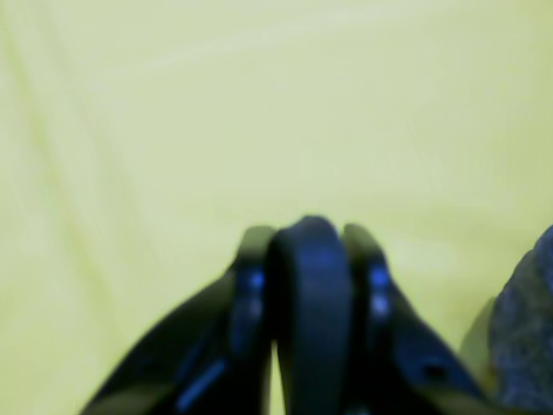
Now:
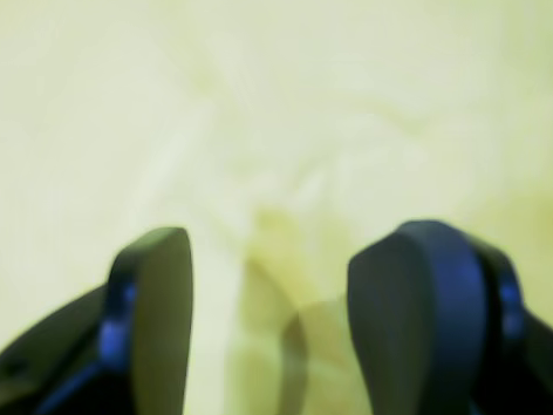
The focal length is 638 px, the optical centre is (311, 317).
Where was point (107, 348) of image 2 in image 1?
on the gripper
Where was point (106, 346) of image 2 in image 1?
on the gripper
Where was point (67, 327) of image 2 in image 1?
on the gripper
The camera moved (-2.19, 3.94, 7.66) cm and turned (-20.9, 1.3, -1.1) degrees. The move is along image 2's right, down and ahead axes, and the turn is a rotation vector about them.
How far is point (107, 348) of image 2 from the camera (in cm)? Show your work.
Same point in image 1: it moves with the camera, so can't triangulate
Depth by eye ≈ 8.2 cm
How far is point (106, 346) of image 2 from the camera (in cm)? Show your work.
Same point in image 1: it moves with the camera, so can't triangulate
Depth by eye ≈ 8.2 cm
